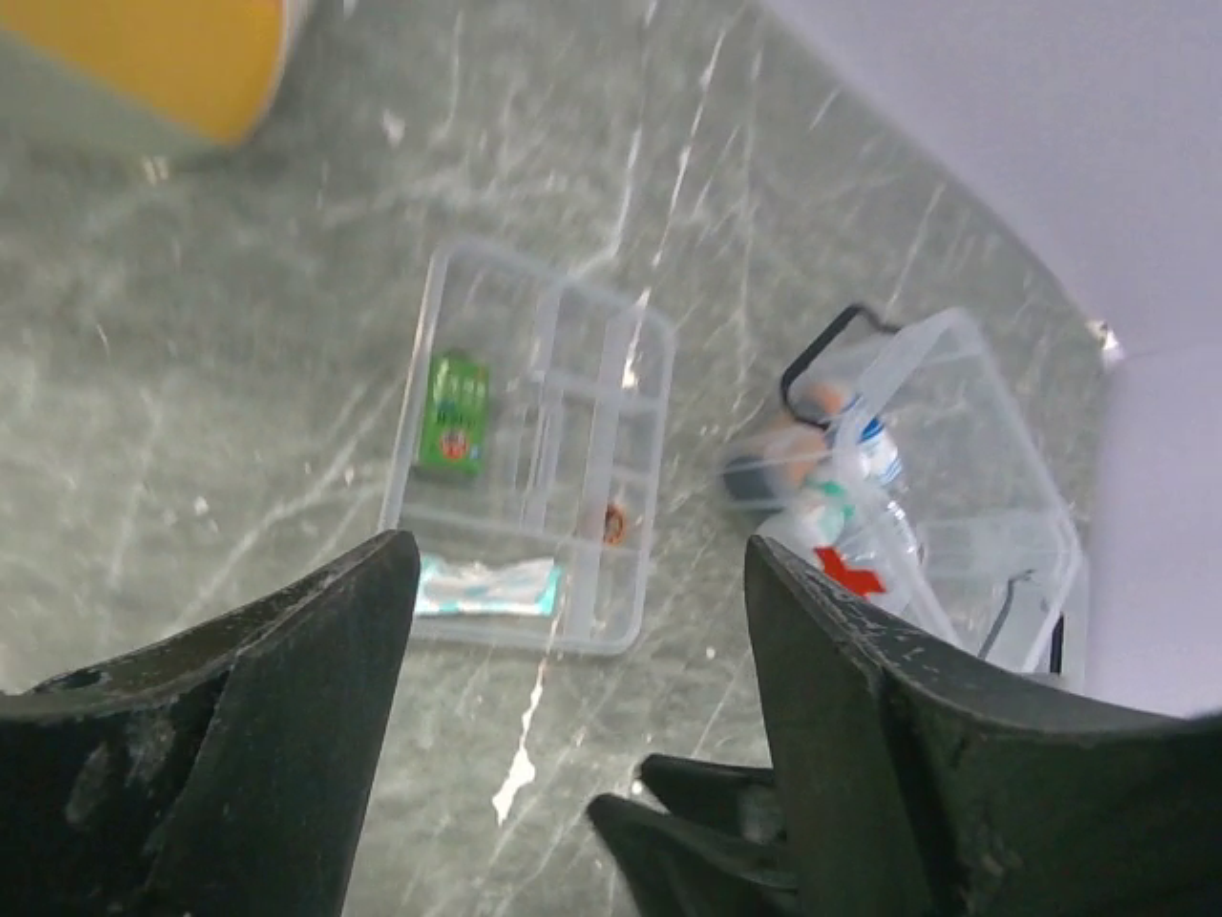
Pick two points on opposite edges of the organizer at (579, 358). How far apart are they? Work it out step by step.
Physical size ~ 21.9 cm
Edge pixels: (501, 645), (551, 270)
Apparent size = sqrt((551 - 501)**2 + (645 - 270)**2) = 378 px
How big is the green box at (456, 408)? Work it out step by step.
Physical size ~ 6.0 cm
Edge pixels: (448, 470), (465, 354)
Apparent size = sqrt((465 - 448)**2 + (470 - 354)**2) = 117 px
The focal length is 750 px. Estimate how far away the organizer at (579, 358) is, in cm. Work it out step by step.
Distance = focal length * physical size / apparent size = 750 * 21.9 / 378 = 43.5 cm
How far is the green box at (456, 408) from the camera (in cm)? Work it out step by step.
Distance = focal length * physical size / apparent size = 750 * 6.0 / 117 = 38.5 cm
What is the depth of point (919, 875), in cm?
6.9
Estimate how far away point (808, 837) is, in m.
0.101
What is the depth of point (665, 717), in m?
0.459
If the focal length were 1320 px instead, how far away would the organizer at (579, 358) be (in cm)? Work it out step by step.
Distance = focal length * physical size / apparent size = 1320 * 21.9 / 378 = 76.5 cm
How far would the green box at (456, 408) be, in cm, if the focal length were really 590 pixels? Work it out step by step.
Distance = focal length * physical size / apparent size = 590 * 6.0 / 117 = 30.3 cm
